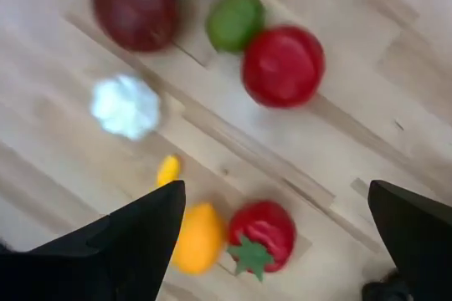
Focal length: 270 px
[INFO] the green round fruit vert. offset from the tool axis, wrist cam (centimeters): 8 up
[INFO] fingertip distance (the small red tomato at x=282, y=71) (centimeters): 12
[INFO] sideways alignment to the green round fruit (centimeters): 3 left
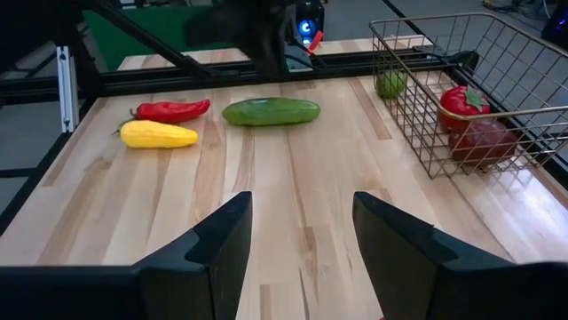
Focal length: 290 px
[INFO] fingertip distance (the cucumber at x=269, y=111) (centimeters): 38
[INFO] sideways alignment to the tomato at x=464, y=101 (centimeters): 26 right
